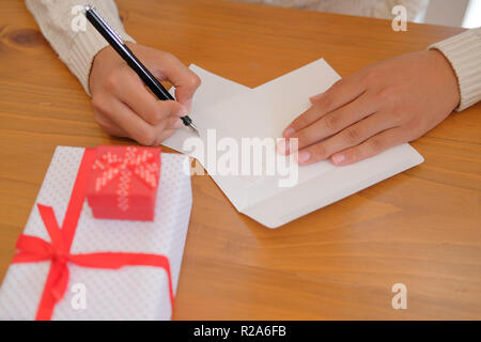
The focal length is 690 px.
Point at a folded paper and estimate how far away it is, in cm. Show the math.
Location: (270, 123)
Endpoints: (194, 108), (375, 183)
Apparent span = √((375 − 194)² + (183 − 108)²) = 196 px
Real span ≈ 18.0 cm
Distance = focal length × real span / apparent span = 690 × 18.0 / 196 = 63.4 cm
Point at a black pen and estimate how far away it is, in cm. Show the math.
Location: (132, 60)
Endpoints: (86, 6), (198, 134)
Apparent span = √((198 − 86)² + (134 − 6)²) = 170 px
Real span ≈ 14.5 cm
Distance = focal length × real span / apparent span = 690 × 14.5 / 170 = 58.9 cm
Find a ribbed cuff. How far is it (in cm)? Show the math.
Location: (91, 48)
Endpoints: (73, 73), (113, 17)
Apparent span = √((113 − 73)² + (73 − 17)²) = 69 px
Real span ≈ 6.6 cm
Distance = focal length × real span / apparent span = 690 × 6.6 / 69 = 66.0 cm
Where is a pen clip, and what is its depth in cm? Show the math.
Location: (104, 22)
Endpoints: (87, 5), (123, 43)
Apparent span = √((123 − 87)² + (43 − 5)²) = 52 px
Real span ≈ 4.3 cm
Distance = focal length × real span / apparent span = 690 × 4.3 / 52 = 57.1 cm
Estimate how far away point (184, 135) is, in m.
0.633
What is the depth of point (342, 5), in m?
0.796
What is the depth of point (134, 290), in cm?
50.7
